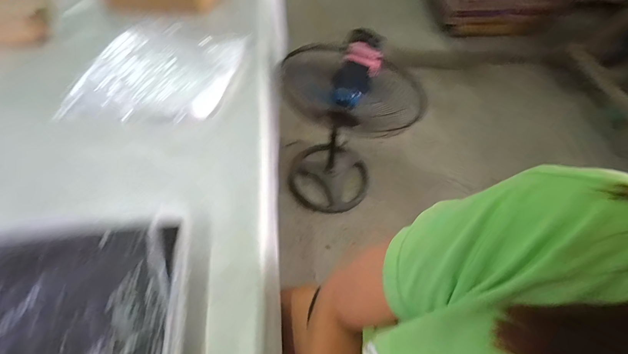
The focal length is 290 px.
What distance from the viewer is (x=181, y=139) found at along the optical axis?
20.04 inches

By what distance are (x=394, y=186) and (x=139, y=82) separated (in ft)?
4.29

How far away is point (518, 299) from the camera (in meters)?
0.15

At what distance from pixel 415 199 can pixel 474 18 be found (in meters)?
1.72

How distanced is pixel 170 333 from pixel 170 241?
0.10m

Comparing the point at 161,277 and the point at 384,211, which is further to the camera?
the point at 384,211

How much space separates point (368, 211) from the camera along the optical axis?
1479 millimetres

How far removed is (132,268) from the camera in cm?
33.3

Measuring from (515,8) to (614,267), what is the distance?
8.745 feet

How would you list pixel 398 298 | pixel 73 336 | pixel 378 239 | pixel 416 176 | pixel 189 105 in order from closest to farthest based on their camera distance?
pixel 398 298
pixel 73 336
pixel 189 105
pixel 378 239
pixel 416 176

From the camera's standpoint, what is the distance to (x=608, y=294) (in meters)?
0.13

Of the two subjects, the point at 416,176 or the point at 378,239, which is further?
the point at 416,176

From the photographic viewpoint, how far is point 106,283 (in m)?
0.33

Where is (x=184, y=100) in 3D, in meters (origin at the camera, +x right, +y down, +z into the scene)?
(-0.245, -0.144, 0.542)

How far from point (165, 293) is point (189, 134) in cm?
29.1

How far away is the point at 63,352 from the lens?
0.29m

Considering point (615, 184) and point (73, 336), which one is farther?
point (73, 336)

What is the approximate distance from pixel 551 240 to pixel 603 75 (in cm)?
252.3

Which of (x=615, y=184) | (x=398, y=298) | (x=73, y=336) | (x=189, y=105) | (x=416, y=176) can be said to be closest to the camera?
(x=615, y=184)

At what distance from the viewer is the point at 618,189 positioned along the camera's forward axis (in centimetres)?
13.7

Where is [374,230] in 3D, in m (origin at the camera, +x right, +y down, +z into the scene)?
(0.300, 0.267, 1.429)

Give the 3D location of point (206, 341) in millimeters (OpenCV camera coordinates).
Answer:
(-138, 212, 371)

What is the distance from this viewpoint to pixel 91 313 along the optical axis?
0.31 meters
